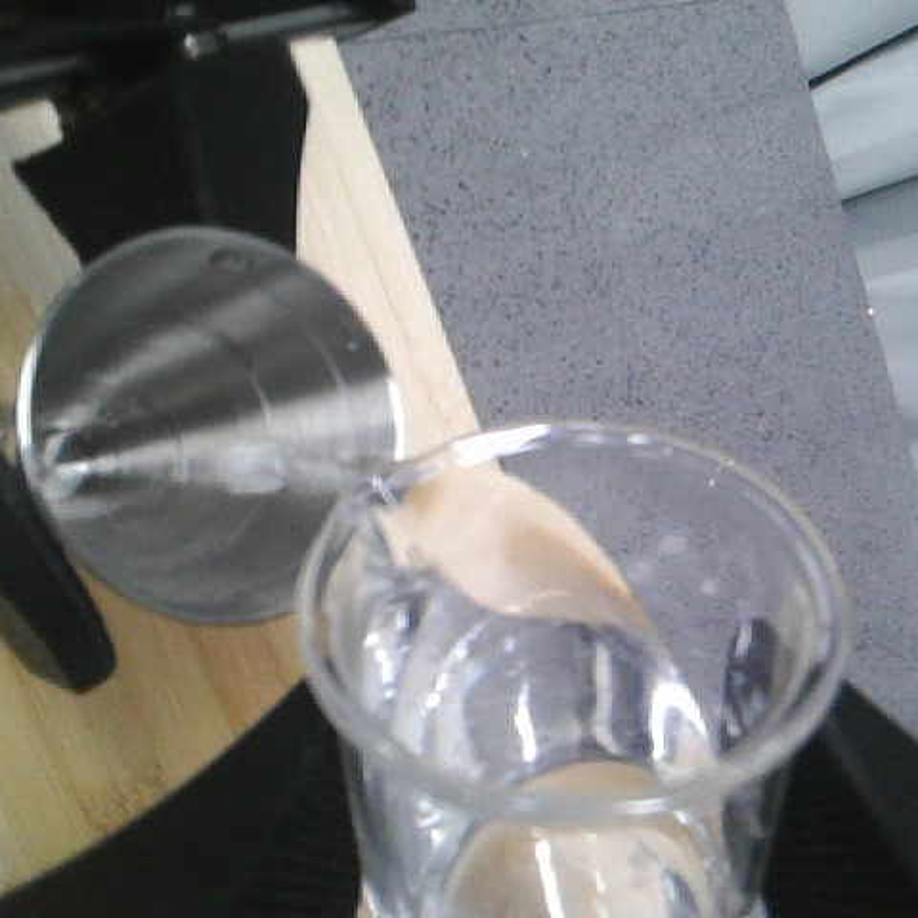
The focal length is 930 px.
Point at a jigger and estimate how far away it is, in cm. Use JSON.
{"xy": [197, 368], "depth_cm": 13.3}
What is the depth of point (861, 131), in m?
0.524
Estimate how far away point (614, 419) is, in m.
0.403
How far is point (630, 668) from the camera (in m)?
0.124
